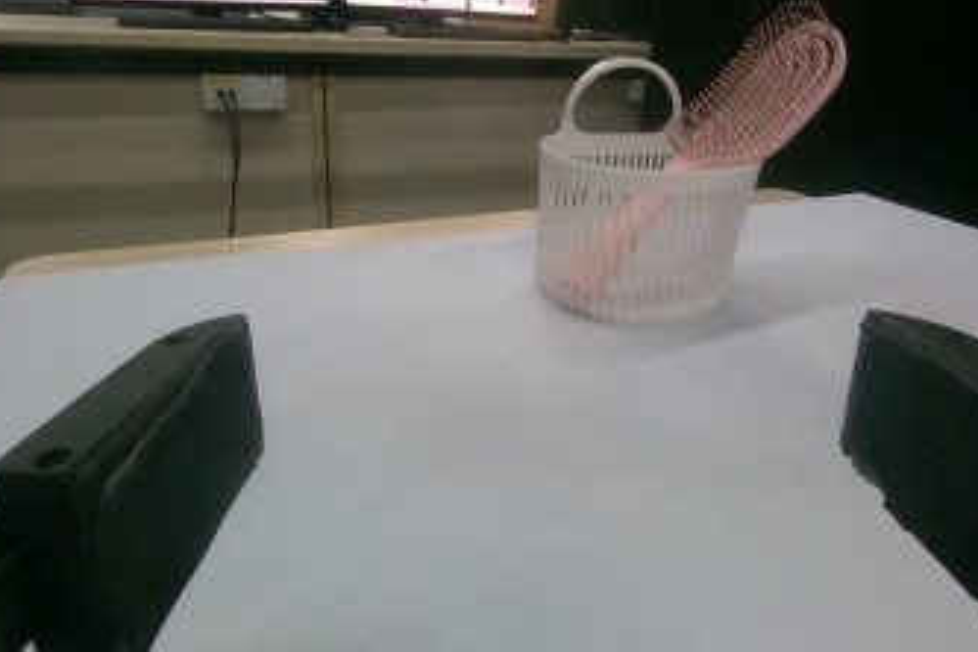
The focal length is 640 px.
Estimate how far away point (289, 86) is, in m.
1.385
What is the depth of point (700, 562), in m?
0.217
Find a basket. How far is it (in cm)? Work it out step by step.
Pixel: (641, 221)
Edge pixels: (543, 168), (741, 222)
Size in pixels = sqrt((741 - 543)^2 + (222 - 168)^2) = 205 px
Physical size: about 11.9 cm
Depth = focal length * physical size / size in pixels = 640 * 11.9 / 205 = 37.2 cm
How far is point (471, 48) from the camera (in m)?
1.492
